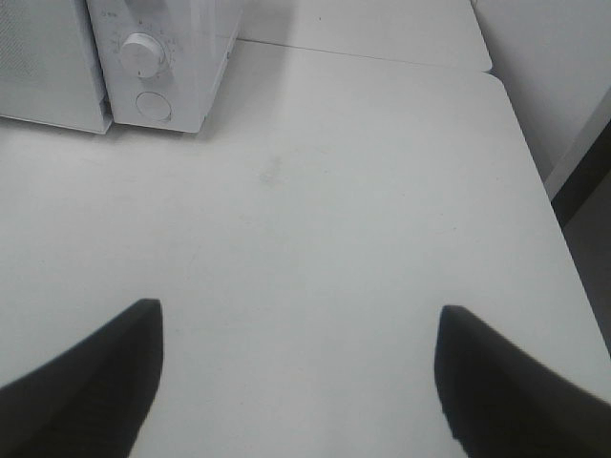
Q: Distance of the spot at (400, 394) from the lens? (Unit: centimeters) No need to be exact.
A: 35
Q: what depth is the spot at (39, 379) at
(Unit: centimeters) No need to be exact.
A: 8
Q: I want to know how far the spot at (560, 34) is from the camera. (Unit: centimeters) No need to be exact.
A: 61
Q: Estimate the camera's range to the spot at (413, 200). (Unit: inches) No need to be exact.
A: 20
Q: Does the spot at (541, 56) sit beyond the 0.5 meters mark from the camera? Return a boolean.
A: true
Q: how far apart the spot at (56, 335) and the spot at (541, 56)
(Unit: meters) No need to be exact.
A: 0.66
